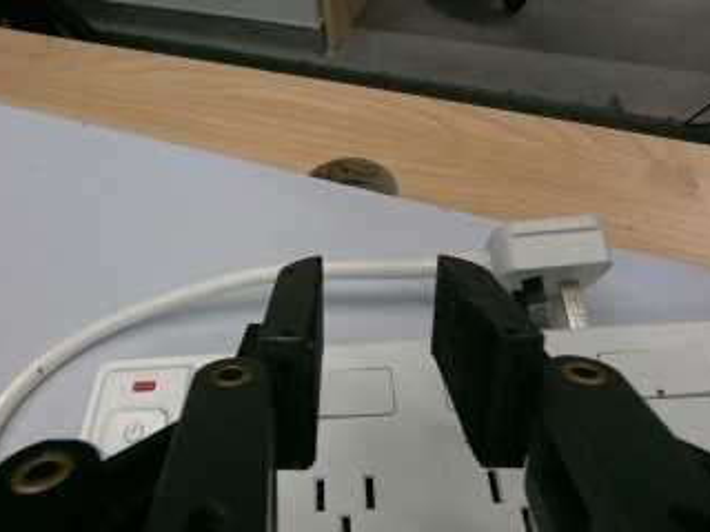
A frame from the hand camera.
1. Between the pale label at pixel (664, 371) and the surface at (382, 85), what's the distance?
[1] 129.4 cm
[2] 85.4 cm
[1] 129.4 cm
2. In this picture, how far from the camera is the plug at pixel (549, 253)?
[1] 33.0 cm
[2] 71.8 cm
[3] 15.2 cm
[3] 15.2 cm
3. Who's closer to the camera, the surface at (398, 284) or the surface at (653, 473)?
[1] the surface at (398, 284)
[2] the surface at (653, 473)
[2] the surface at (653, 473)
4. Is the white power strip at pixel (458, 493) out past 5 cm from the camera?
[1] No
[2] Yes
[2] Yes
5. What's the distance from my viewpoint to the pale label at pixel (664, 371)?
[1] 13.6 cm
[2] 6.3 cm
[1] 13.6 cm
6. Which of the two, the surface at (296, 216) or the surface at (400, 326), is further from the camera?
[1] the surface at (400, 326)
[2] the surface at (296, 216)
[2] the surface at (296, 216)
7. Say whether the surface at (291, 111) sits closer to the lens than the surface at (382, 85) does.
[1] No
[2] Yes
[2] Yes
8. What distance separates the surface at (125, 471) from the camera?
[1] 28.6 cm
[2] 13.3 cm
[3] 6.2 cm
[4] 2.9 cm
[3] 6.2 cm
